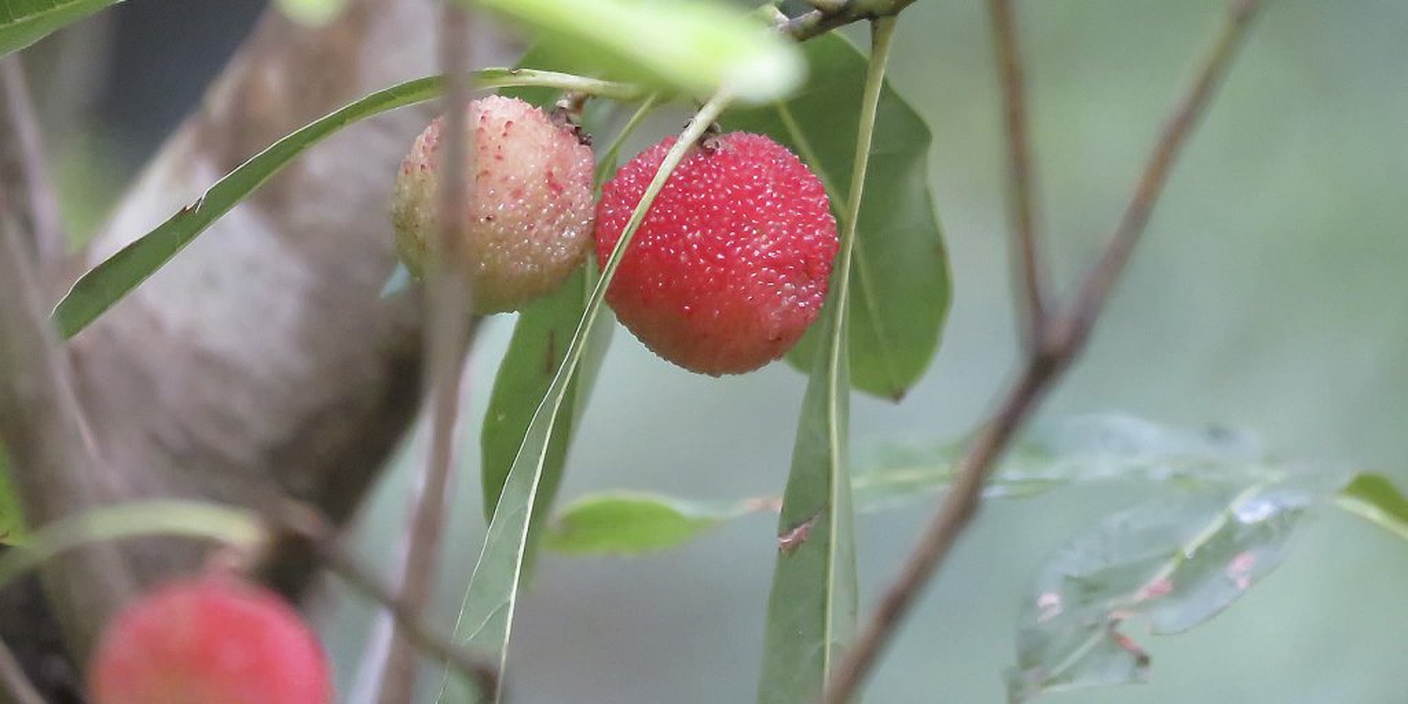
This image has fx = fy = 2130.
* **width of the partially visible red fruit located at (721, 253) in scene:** 0.017 metres
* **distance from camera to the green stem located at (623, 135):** 0.153 metres
